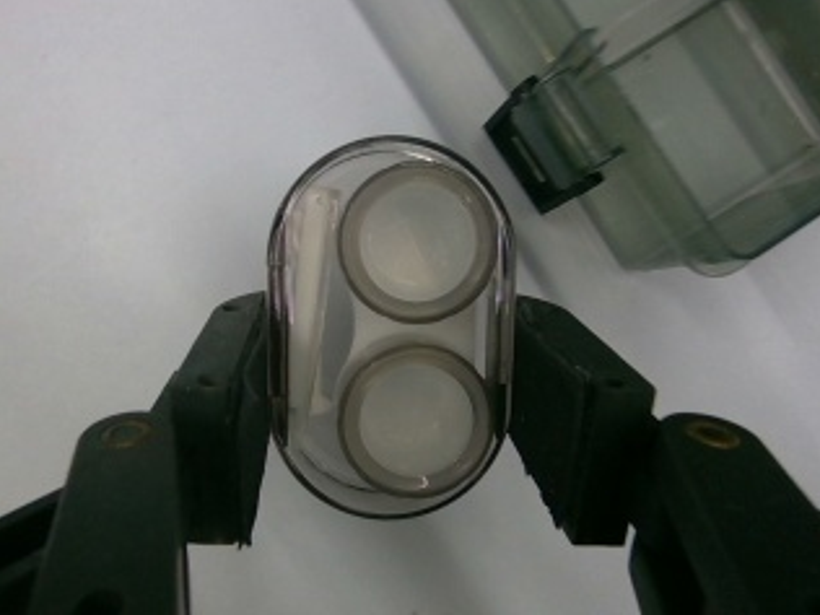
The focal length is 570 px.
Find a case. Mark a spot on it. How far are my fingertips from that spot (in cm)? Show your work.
Where the fingertips would meet: at (383, 336), depth ≈ 11.2 cm
Case: at (387, 325), depth ≈ 7.9 cm
Ahead = object depth − fingertip depth = 7.9 − 11.2 = -3.3 cm
Right of the fingertips ≈ -0.2 cm
Down from the fingertips ≈ -0.3 cm
Total distance = √(ahead² + right² + down²) = √((-3.3)² + (-0.2)² + (-0.3)²) = 3.3 cm
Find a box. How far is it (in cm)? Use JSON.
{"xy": [699, 110], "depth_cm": 14.2}
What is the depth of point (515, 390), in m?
0.084
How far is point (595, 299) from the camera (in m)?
0.141
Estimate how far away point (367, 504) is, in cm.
8.4
